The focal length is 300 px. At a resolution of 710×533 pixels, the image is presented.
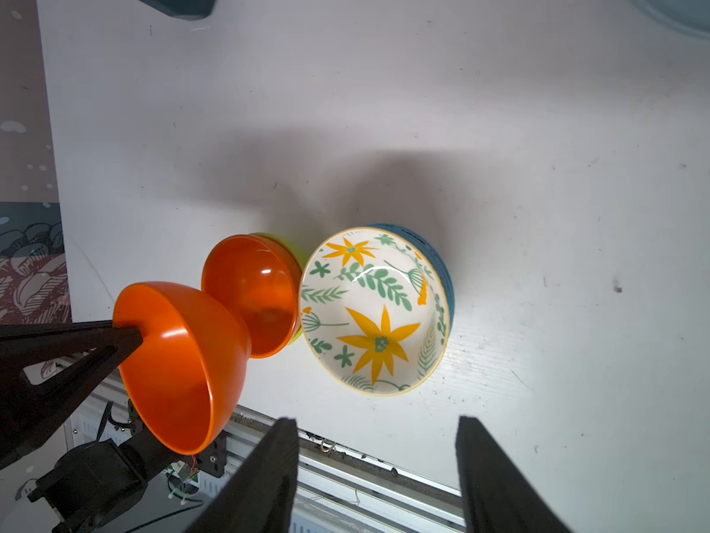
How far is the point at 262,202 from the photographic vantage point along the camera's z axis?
361mm

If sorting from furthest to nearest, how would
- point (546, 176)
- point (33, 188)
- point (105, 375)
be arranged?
point (33, 188)
point (546, 176)
point (105, 375)

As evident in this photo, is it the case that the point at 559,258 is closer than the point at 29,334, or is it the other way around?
the point at 29,334

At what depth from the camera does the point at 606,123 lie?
0.219 meters

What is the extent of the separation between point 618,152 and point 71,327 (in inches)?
16.36

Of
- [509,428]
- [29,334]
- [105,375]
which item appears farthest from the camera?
[509,428]

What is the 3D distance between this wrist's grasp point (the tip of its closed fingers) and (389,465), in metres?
0.304

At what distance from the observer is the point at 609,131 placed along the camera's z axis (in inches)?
8.63

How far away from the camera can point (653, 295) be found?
223 mm

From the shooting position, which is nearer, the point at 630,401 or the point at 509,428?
the point at 630,401

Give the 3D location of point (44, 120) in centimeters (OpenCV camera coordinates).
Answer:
(-51.8, -22.8, 53.4)

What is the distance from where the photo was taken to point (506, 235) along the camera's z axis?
0.853 ft

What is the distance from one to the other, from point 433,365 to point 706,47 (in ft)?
0.927

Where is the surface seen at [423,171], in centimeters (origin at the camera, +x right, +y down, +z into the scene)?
(6.7, -8.4, 28.1)

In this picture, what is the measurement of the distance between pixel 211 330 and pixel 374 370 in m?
0.126

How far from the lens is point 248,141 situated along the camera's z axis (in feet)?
1.165

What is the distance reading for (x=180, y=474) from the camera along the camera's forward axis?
49.3 centimetres

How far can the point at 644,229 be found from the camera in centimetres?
21.9

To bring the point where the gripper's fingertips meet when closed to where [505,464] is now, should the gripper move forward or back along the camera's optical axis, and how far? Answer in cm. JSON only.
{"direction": "back", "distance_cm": 2.4}

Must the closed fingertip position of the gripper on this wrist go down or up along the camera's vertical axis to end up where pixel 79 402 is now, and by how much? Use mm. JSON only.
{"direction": "down", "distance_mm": 34}

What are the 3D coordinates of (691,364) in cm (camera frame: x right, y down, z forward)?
(26.9, 7.3, 22.0)

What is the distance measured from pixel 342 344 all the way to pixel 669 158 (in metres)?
0.288

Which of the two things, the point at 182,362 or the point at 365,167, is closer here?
the point at 182,362

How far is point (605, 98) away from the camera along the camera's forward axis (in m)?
0.217

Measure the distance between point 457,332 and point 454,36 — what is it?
9.89 inches

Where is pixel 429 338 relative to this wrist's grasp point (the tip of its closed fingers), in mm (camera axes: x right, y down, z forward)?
(51, 1, 130)

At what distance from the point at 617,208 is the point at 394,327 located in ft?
0.663
